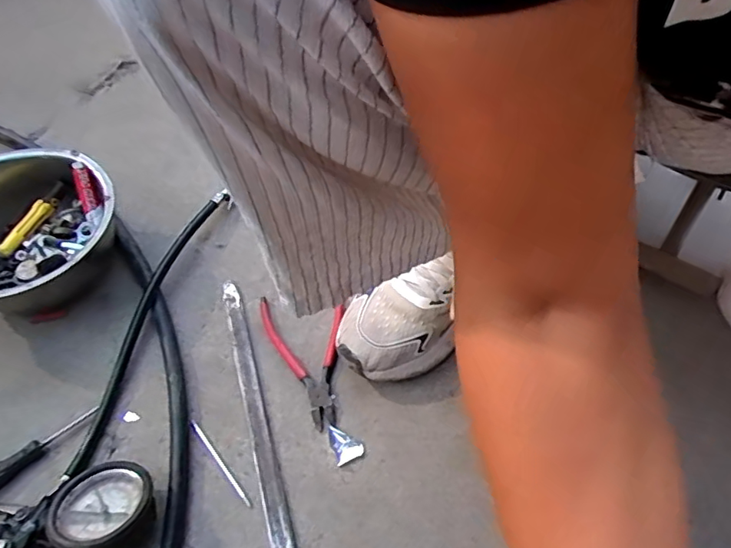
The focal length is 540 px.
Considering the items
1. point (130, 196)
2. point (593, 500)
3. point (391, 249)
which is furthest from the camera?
point (130, 196)

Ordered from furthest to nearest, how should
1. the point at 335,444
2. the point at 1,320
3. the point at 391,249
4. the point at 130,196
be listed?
the point at 130,196 → the point at 1,320 → the point at 335,444 → the point at 391,249

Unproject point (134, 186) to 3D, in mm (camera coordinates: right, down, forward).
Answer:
(-279, -107, 665)

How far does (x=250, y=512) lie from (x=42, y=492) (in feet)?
0.584

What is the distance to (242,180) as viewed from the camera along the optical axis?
0.901 feet

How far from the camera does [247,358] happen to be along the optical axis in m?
0.518

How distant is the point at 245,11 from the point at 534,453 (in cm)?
20.0

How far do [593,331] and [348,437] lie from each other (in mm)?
301

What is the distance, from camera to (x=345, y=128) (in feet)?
0.768

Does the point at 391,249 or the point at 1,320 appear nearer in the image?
the point at 391,249

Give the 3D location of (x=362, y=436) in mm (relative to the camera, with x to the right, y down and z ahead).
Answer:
(-2, 144, 481)

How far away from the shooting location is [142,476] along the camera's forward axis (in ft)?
1.414

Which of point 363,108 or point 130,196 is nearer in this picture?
point 363,108

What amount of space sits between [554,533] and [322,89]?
202mm

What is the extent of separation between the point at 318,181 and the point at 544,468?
17.3cm

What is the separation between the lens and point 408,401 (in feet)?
1.642

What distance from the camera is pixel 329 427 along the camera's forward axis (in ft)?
1.578

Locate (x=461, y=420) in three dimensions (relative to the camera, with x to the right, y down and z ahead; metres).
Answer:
(0.086, 0.132, 0.485)

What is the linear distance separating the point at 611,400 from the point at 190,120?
217mm

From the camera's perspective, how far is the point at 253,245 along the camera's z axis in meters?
0.604

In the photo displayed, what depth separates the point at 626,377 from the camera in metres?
0.229

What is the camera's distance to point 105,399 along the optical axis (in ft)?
1.616

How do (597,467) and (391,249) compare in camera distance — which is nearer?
(597,467)
